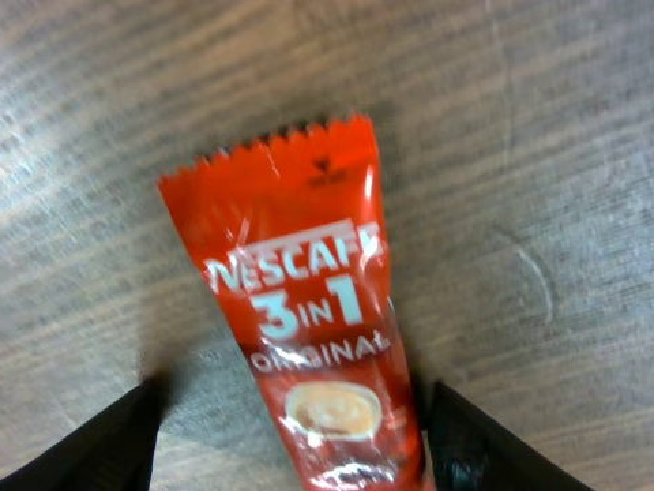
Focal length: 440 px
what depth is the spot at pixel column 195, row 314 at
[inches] I'd say 3.2 inches.
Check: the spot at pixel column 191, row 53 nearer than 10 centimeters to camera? yes
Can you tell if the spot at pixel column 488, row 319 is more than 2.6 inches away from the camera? yes
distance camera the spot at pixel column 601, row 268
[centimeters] Maybe 8.3 centimeters.
